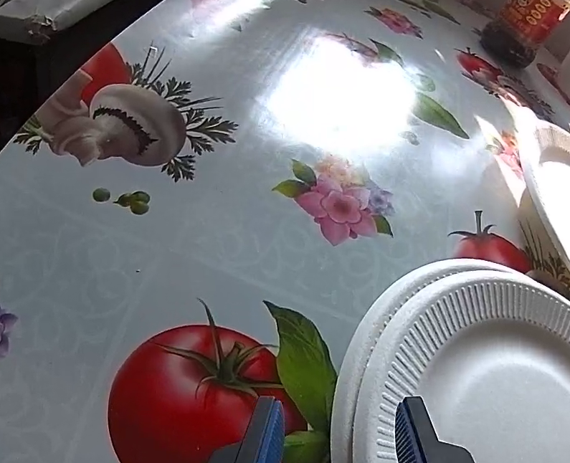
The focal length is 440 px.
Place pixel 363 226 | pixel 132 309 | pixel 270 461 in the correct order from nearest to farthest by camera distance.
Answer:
pixel 270 461
pixel 132 309
pixel 363 226

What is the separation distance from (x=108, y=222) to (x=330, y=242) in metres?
0.096

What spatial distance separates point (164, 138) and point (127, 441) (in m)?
0.136

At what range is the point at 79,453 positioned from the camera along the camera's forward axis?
118mm

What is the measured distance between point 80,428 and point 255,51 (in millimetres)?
235

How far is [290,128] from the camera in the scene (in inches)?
9.16

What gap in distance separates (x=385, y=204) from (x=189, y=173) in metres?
0.098

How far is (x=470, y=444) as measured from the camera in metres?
0.148

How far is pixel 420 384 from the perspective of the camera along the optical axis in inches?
5.97

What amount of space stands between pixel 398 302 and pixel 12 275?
0.151 meters

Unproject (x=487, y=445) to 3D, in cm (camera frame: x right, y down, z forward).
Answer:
(8.2, 8.5, 14.9)

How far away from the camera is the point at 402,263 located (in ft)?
0.655

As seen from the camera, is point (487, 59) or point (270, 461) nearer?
point (270, 461)

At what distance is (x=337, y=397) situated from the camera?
0.468 feet

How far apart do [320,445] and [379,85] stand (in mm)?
236

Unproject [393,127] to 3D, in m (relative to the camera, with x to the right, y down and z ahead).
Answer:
(0.065, -0.066, 0.262)

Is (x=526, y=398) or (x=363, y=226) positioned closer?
(x=526, y=398)

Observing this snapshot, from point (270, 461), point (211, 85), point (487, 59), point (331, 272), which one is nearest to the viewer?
point (270, 461)

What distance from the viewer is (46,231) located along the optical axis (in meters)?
0.159

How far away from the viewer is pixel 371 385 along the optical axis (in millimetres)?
138

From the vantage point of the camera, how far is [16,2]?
25.6 cm

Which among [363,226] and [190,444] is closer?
[190,444]

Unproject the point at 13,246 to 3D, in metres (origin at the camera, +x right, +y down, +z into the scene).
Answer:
(-0.108, 0.002, 0.151)
